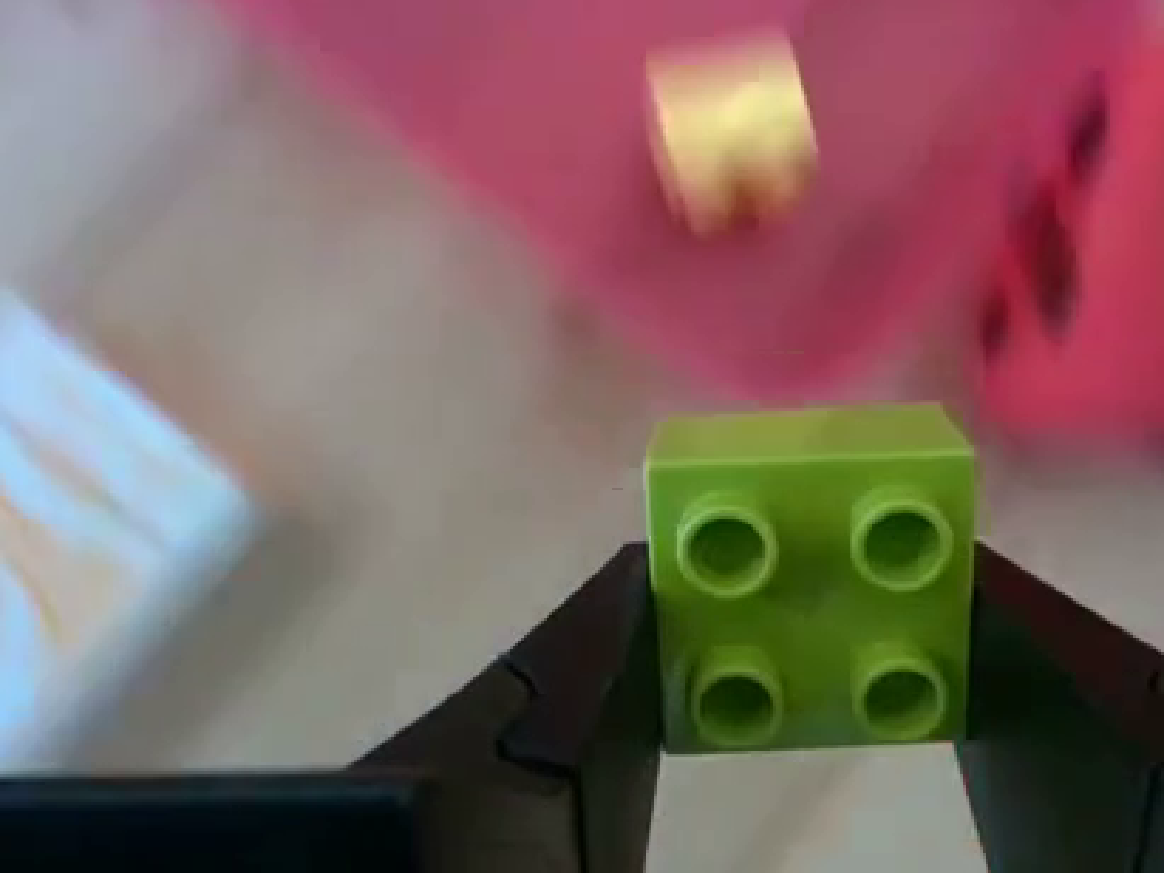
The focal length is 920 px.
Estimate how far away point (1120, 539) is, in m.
0.234
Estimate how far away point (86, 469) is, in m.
0.194
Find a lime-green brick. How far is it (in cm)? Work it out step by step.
Pixel: (811, 576)
Opposite edges: (807, 411), (822, 745)
Apparent size = sqrt((822 - 807)**2 + (745 - 411)**2) = 334 px
Real size ~ 3.4 cm
Depth = focal length * real size / apparent size = 920 * 3.4 / 334 = 9.4 cm
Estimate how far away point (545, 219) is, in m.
0.224
